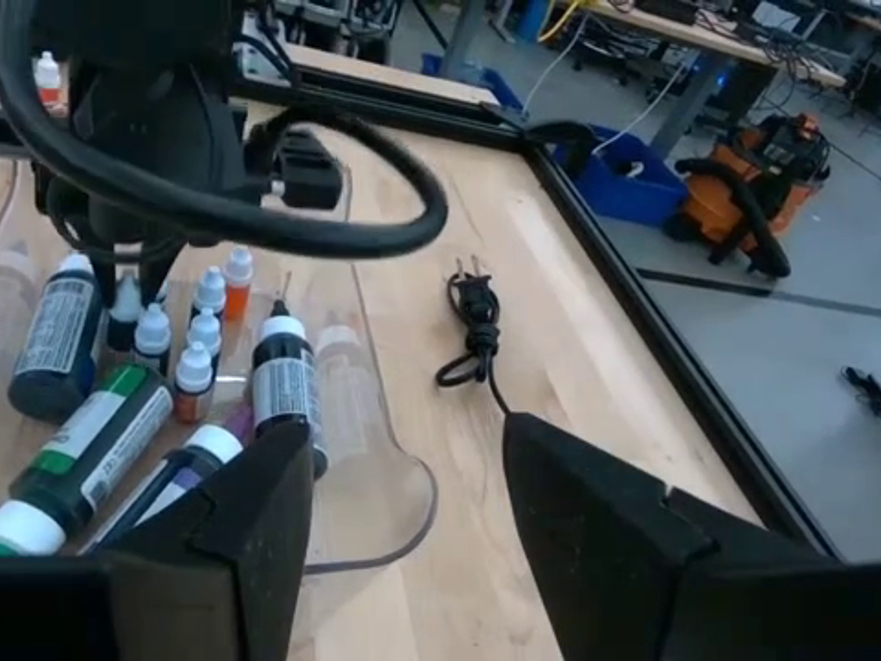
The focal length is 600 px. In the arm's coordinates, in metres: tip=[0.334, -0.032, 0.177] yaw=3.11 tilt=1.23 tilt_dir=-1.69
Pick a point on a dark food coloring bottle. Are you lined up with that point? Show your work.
Dark food coloring bottle: pixel (63, 487)
Where the gripper would land if lowered straight down: below the image
Error right in the image ≈ -0.092 m
Error up in the image ≈ 0.066 m
Image right, in the arm's axes = (cos(yaw), sin(yaw)) = (cos(3.11), sin(3.11)) = (-1.000, 0.032)
Image up, in the arm's axes = (-sin(yaw), cos(yaw)) = (-0.032, -1.000)
Move = error right × image right + error up × image up = -0.092 × (-1.000, 0.032) + 0.066 × (-0.032, -1.000) = (0.090, -0.069) m
New position = tip + move = (0.334, -0.032) + (0.090, -0.069) = (0.424, -0.101) m
Distance to move = √(0.090² + (-0.069)²) = 0.113 m
Lined up (within 0.02 m)? 0.113 ≥ 0.02, so no
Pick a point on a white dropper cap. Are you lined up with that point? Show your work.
White dropper cap: pixel (193, 369)
Where the gripper would land if lowered straight down: below the image
Error right in the image ≈ -0.057 m
Error up in the image ≈ 0.138 m
Image right, in the arm's axes = (cos(yaw), sin(yaw)) = (cos(3.11), sin(3.11)) = (-1.000, 0.032)
Image up, in the arm's axes = (-sin(yaw), cos(yaw)) = (-0.032, -1.000)
Move = error right × image right + error up × image up = -0.057 × (-1.000, 0.032) + 0.138 × (-0.032, -1.000) = (0.053, -0.140) m
New position = tip + move = (0.334, -0.032) + (0.053, -0.140) = (0.387, -0.172) m
Distance to move = √(0.053² + (-0.140)²) = 0.150 m
Lined up (within 0.02 m)? 0.150 ≥ 0.02, so no
